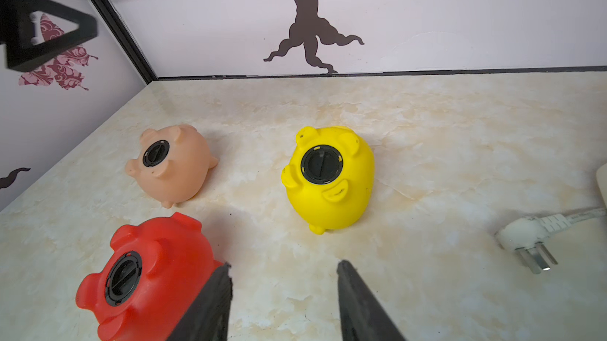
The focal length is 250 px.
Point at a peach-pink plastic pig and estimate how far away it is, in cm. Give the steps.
Location: (172, 164)
Edge pixels: (142, 133), (199, 189)
Size in the image = sqrt((199 - 142)^2 + (189 - 133)^2) = 80 px
True size: about 12.0 cm
Distance = focal length * true size / size in the image = 250 * 12.0 / 80 = 37.5 cm
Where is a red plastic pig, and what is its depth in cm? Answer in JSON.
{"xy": [141, 294], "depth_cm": 22.3}
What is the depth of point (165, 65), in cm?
81.5
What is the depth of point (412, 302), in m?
0.245
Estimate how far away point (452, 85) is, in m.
0.445
